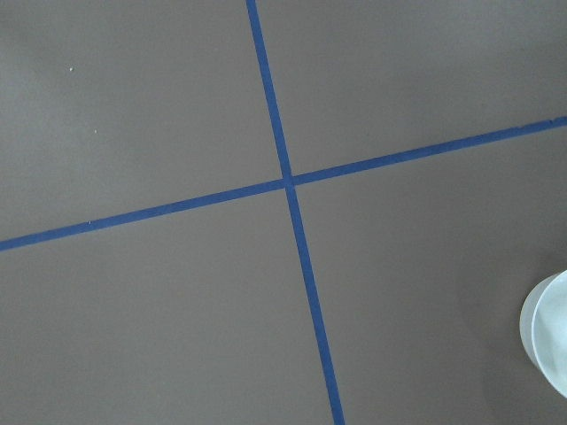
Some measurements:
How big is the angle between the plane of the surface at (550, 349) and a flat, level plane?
roughly 3 deg
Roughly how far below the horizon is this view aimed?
roughly 83 deg
